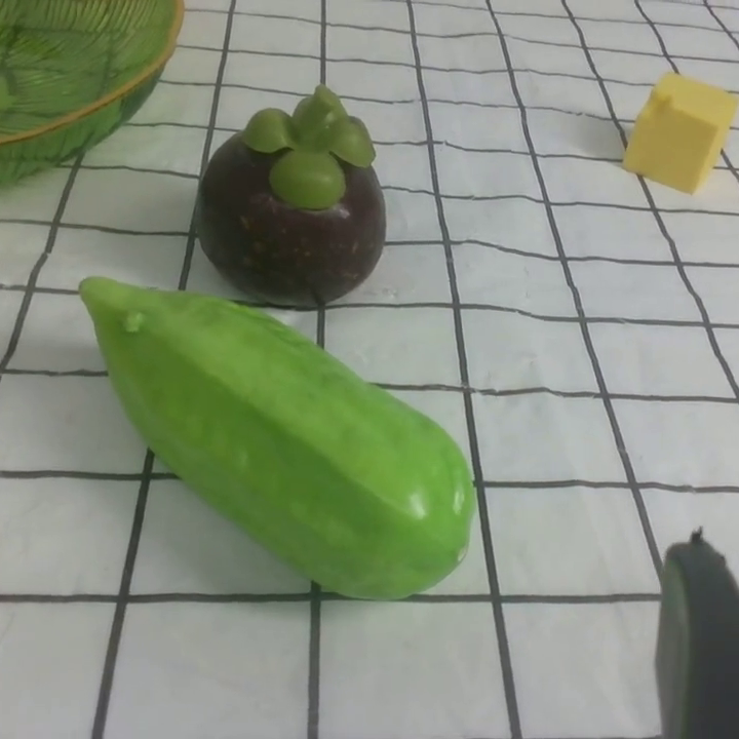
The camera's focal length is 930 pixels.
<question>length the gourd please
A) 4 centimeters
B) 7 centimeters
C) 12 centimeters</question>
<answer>C</answer>
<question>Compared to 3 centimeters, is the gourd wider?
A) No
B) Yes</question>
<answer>B</answer>
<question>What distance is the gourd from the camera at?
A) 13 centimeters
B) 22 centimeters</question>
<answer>B</answer>
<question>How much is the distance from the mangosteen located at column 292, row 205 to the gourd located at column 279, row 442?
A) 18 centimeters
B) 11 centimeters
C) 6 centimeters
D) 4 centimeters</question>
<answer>B</answer>
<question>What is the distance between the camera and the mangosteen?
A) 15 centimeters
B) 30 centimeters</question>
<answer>B</answer>
